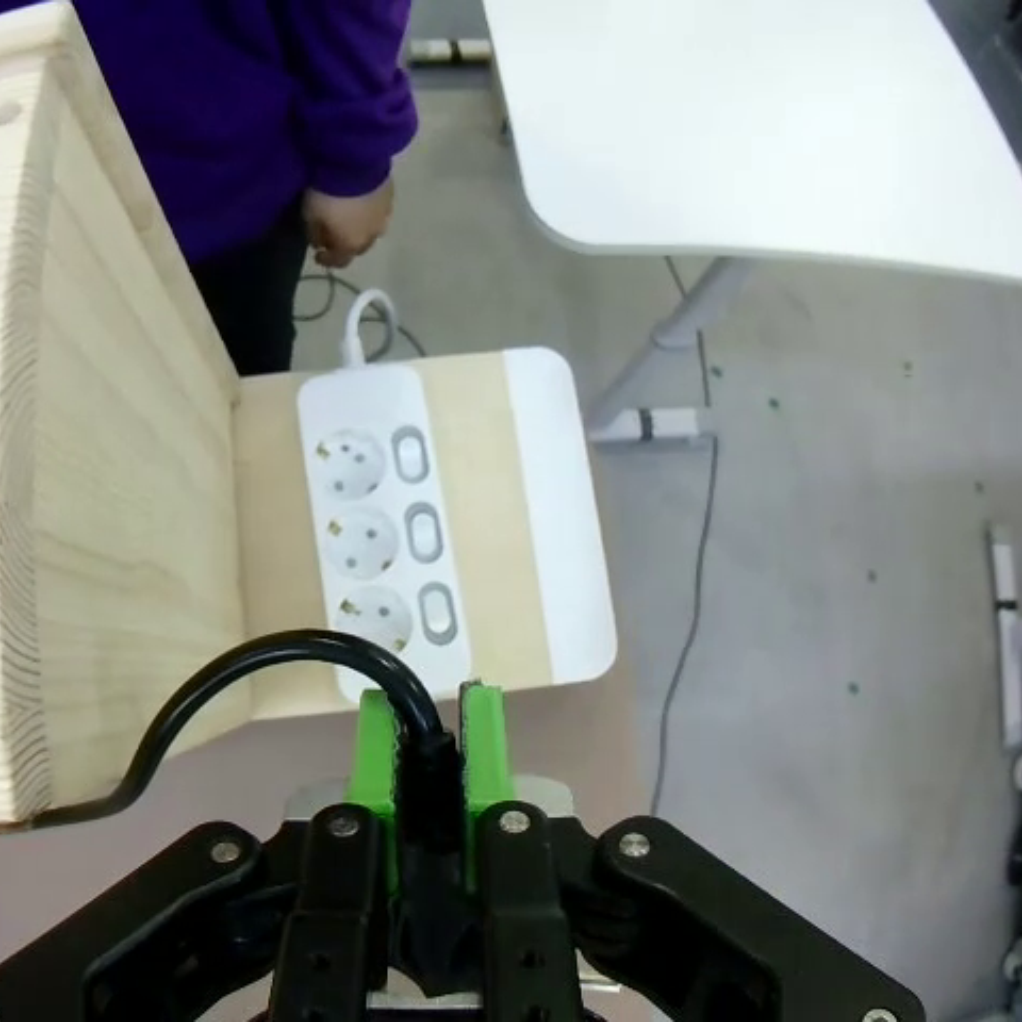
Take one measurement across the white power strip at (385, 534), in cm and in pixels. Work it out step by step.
Actual size ≈ 6.8 cm
Edge pixels: (318, 546), (448, 523)
Size in pixels = √((448 - 318)² + (546 - 523)²) = 132 px
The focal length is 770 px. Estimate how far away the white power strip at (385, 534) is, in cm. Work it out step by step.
Depth = focal length × actual size / size in pixels = 770 × 6.8 / 132 = 39.7 cm
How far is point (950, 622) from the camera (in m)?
1.410
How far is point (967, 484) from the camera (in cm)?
147.3
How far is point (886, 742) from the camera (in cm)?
135.8
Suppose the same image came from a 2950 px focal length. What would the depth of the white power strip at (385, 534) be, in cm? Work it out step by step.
Depth = focal length × actual size / size in pixels = 2950 × 6.8 / 132 = 152.0 cm
